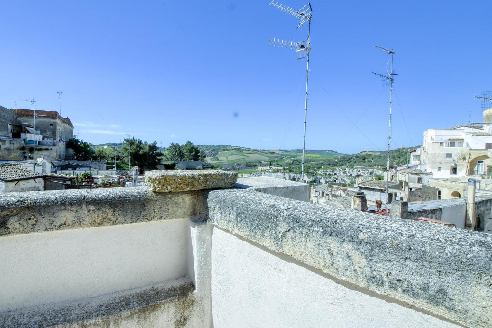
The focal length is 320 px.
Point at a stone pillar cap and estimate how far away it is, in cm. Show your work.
Pixel: (189, 179)
Edge pixels: (145, 180), (236, 179)
Apparent size = √((236 - 145)² + (180 - 179)²) = 91 px
True size ≈ 60.0 cm
Depth = focal length × true size / apparent size = 320 × 60.0 / 91 = 211.0 cm
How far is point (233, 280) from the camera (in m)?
2.038
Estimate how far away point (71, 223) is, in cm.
203.3
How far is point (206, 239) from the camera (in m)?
2.109
